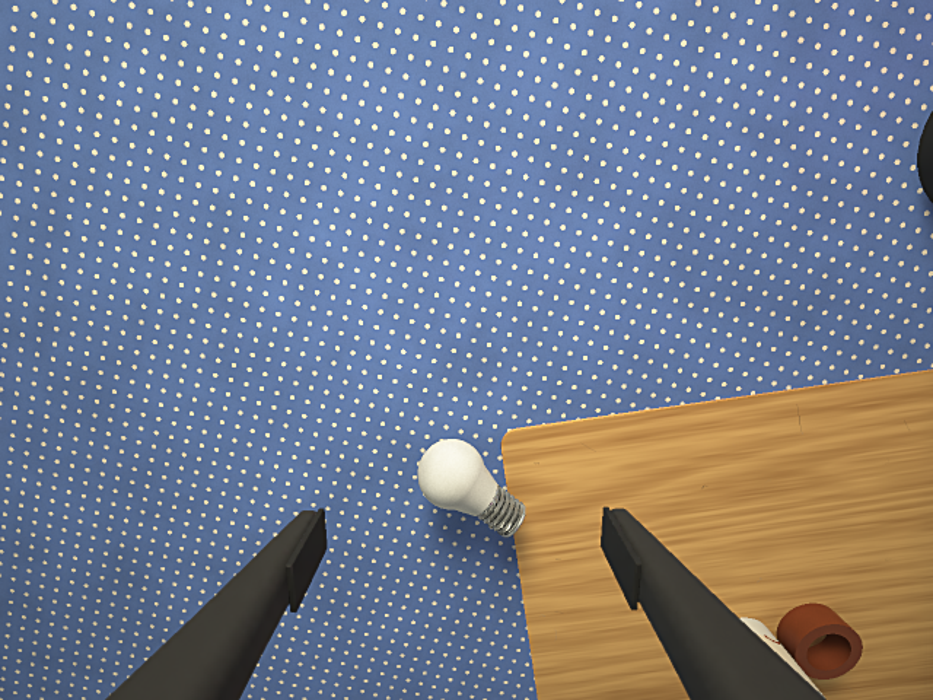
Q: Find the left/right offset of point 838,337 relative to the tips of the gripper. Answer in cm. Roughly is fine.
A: 25 centimetres right
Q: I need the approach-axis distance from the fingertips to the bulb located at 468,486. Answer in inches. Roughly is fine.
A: 4 inches
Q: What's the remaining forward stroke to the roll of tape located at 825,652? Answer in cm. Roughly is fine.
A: 14 centimetres
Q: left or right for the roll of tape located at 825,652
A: right
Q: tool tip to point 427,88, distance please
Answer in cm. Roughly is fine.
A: 24 centimetres
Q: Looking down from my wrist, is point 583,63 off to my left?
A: no
